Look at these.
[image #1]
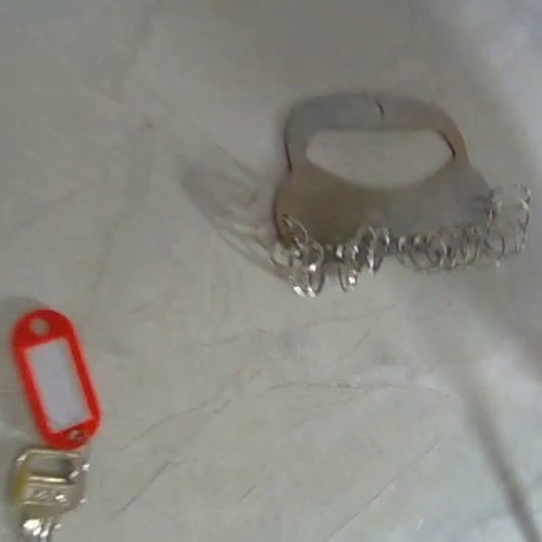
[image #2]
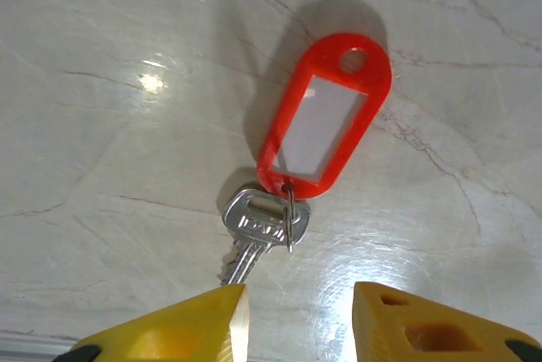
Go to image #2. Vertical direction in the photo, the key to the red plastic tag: up.
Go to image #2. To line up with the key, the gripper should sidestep left.
